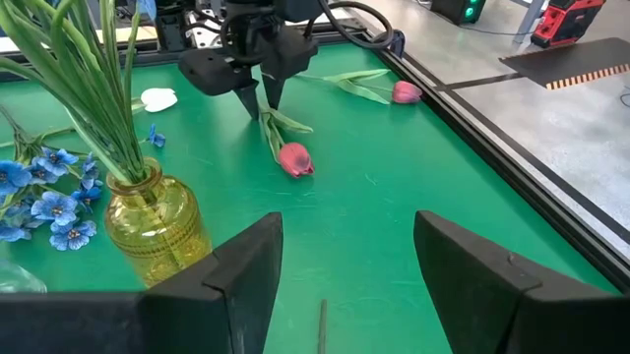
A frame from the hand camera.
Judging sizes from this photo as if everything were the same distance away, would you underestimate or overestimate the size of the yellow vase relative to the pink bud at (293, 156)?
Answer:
overestimate
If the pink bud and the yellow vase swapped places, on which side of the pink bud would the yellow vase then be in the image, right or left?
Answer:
right
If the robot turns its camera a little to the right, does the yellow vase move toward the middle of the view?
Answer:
no
